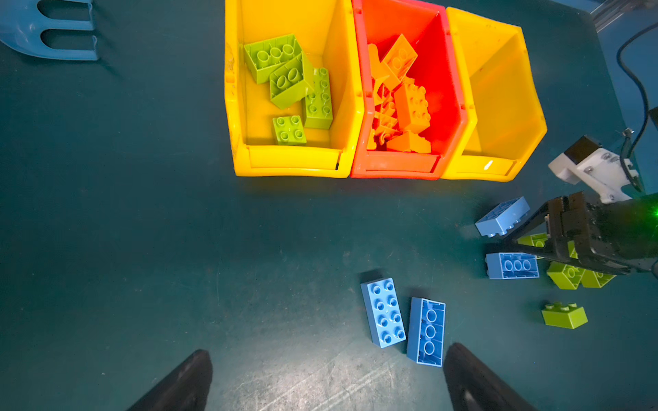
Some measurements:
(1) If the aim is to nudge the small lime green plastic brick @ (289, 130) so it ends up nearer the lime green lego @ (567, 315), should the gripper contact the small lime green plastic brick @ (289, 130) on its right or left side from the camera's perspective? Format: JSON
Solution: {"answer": "left"}
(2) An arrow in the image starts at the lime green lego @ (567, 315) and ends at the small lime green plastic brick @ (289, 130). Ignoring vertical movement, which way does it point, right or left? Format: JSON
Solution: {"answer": "left"}
